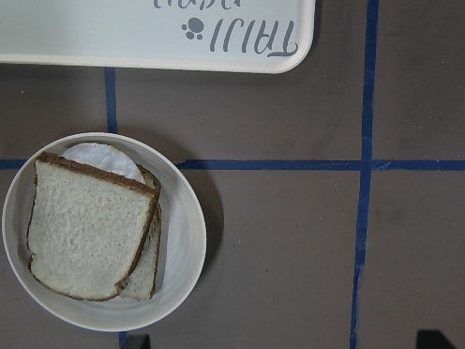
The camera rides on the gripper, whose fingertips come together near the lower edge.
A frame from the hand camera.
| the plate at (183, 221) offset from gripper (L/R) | Left by 7.7 cm. |
